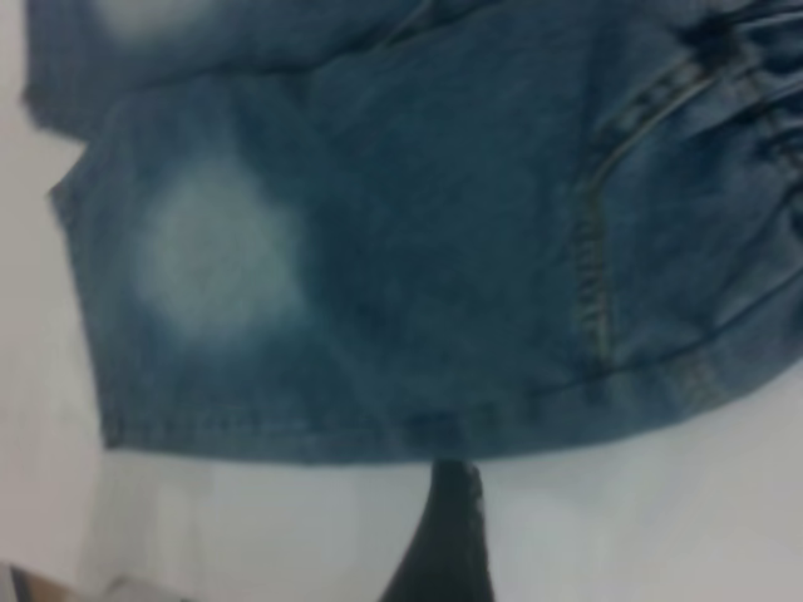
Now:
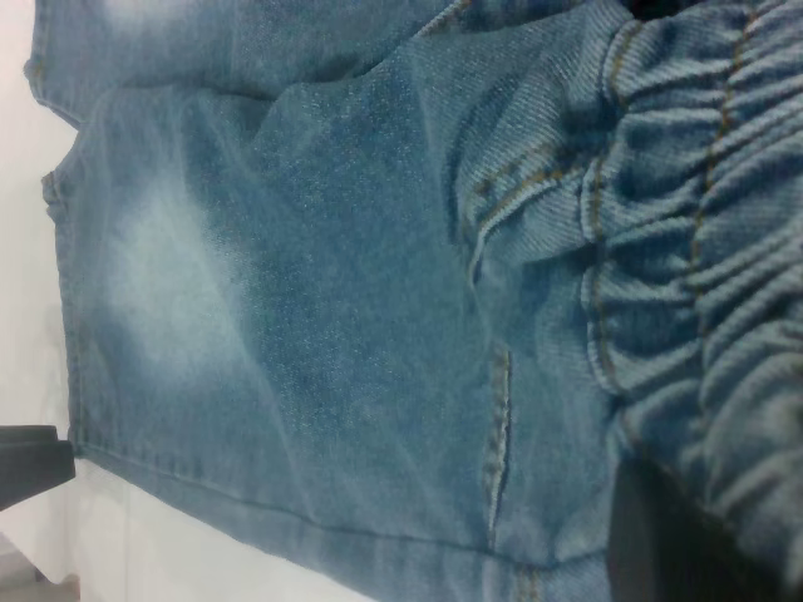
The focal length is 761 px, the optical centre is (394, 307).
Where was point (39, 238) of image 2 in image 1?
[43, 255]
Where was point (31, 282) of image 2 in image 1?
[37, 299]
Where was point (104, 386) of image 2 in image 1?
[138, 374]
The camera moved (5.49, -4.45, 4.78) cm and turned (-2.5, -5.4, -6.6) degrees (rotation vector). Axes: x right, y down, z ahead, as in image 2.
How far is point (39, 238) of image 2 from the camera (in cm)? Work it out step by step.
Match in image 1: (43, 255)
Lens distortion: small
Corrected for the turn = (43, 255) rotated by (2.5, 5.4, 6.6) degrees = (135, 189)
Disparity in x = 135 - 39 = 96 px
Pixels from centre = 135 - 394 = -259 px
Depth = (focal length * move right - pixels from centre * move ahead) / disparity = (761 * 5.49 - (-259) * 4.78) / 96 = (4177.89 - (-1238.02)) / 96 = 5415.91 / 96 = 56.4 cm
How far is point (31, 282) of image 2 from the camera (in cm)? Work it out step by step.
Match in image 1: (37, 299)
Lens distortion: small
Corrected for the turn = (37, 299) rotated by (2.5, 5.4, 6.6) degrees = (125, 231)
Disparity in x = 125 - 31 = 94 px
Pixels from centre = 125 - 394 = -269 px
Depth = (focal length * move right - pixels from centre * move ahead) / disparity = (761 * 5.49 - (-269) * 4.78) / 94 = (4177.89 - (-1285.82)) / 94 = 5463.71 / 94 = 58.1 cm
